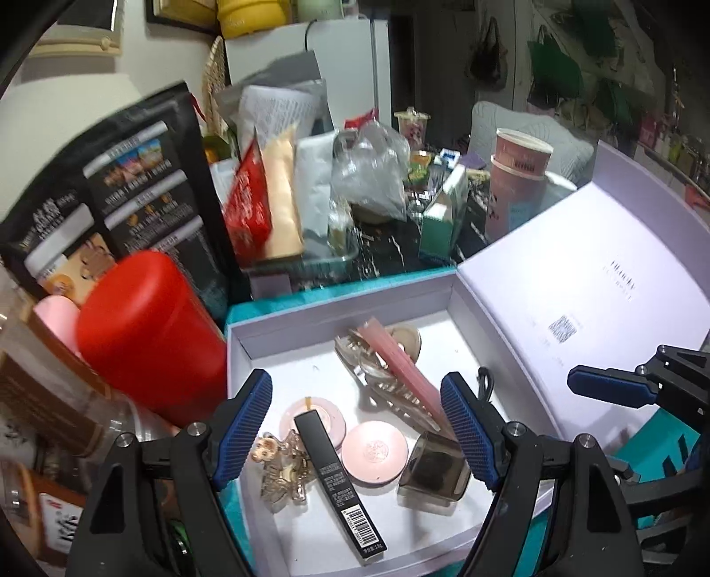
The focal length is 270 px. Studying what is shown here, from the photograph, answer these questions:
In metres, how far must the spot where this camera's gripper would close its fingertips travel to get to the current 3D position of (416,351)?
0.078

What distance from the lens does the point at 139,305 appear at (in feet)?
0.405

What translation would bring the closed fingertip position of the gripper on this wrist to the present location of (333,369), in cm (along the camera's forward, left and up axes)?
(12.0, 1.8, -3.0)

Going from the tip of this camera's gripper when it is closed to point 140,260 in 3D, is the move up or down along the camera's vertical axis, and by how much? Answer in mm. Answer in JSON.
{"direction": "up", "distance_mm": 63}

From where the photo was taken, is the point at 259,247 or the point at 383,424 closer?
the point at 383,424

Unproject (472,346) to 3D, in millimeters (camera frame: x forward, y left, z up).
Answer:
(249, -118, -46)

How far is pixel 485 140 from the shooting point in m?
0.628

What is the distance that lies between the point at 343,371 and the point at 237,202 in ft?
0.743

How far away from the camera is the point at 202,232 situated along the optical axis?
0.229 meters

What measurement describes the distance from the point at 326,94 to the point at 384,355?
1.445 feet

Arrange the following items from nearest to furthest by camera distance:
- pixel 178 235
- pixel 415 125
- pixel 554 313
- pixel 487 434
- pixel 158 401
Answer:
pixel 487 434 < pixel 158 401 < pixel 554 313 < pixel 178 235 < pixel 415 125

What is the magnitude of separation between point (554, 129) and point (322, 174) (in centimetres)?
61.0

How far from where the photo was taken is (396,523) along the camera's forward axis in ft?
0.502

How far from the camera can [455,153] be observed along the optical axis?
0.508 meters

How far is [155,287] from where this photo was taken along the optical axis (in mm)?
133

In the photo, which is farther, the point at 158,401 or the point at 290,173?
the point at 290,173

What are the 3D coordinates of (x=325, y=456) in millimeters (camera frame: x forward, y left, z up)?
(163, 19, -107)

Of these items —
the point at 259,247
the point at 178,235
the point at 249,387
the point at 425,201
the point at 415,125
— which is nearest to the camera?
the point at 249,387

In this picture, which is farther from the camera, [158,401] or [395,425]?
[395,425]

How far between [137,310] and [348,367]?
186 mm

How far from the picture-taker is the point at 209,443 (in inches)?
2.63

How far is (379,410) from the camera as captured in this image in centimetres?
22.0

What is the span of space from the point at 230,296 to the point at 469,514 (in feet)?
1.078

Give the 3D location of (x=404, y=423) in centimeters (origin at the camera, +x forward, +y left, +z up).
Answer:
(21.0, -4.4, -10.4)

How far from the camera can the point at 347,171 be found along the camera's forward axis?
11.24 inches

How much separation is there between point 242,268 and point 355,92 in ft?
2.451

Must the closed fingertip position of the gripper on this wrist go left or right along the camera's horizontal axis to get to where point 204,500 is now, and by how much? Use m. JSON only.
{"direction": "left", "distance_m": 0.036}
